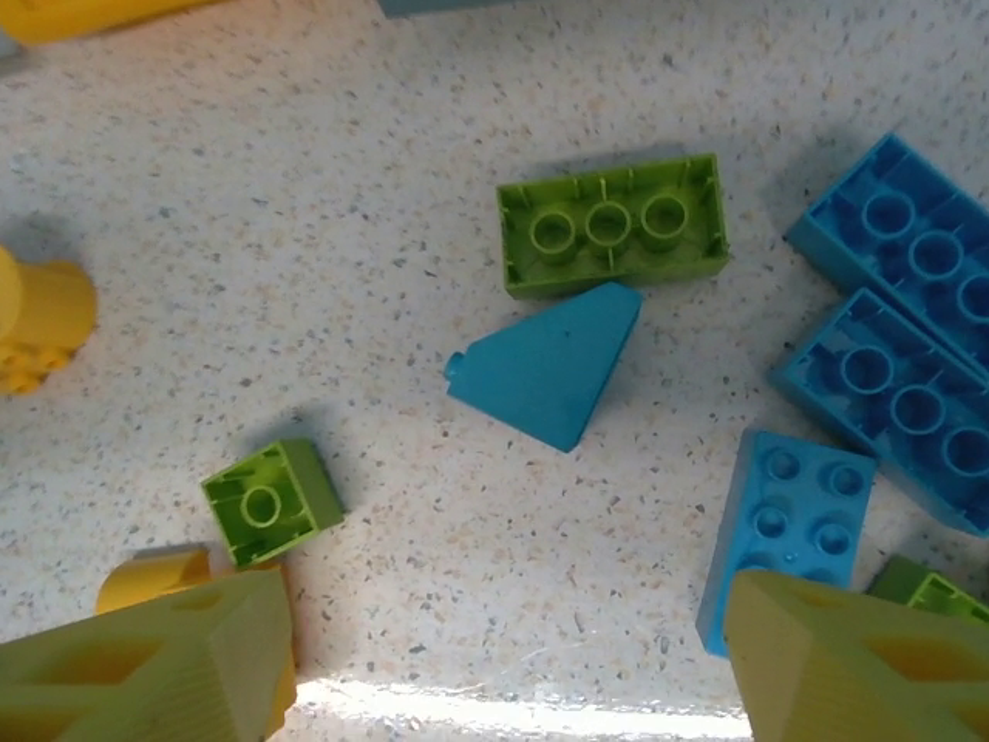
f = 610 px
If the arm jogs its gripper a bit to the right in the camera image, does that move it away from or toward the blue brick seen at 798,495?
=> toward
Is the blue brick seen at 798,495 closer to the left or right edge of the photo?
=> right
